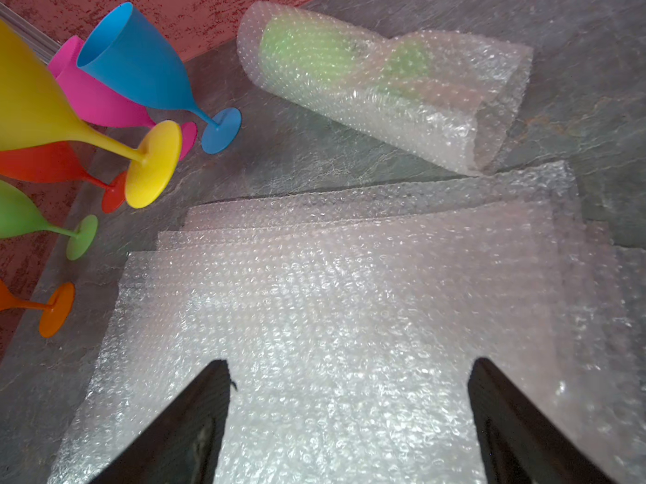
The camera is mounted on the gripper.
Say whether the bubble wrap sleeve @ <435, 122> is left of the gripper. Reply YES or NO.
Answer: NO
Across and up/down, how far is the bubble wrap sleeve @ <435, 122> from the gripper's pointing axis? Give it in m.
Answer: right 0.060 m, up 0.038 m
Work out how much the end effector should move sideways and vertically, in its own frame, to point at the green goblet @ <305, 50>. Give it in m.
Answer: left 0.040 m, up 0.075 m
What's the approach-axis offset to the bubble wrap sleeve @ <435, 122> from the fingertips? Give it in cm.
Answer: 15.2 cm
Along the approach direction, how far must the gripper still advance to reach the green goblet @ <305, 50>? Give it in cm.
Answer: 26.6 cm
